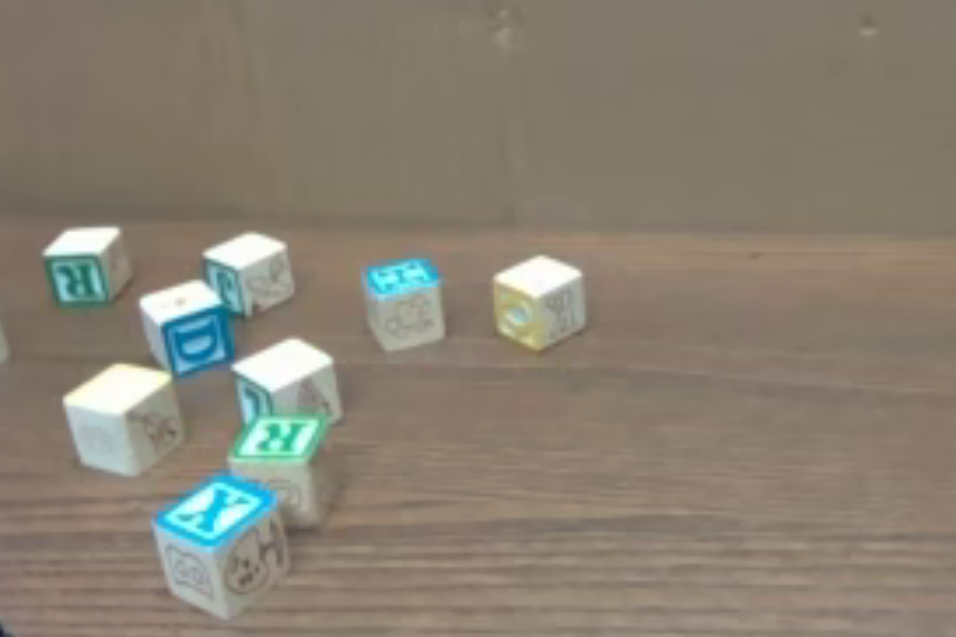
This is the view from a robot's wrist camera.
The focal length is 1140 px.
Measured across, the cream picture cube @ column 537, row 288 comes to 4.0cm.
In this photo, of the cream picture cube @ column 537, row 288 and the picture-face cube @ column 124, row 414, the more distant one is the cream picture cube.
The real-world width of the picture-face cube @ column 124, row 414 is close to 4.1cm.
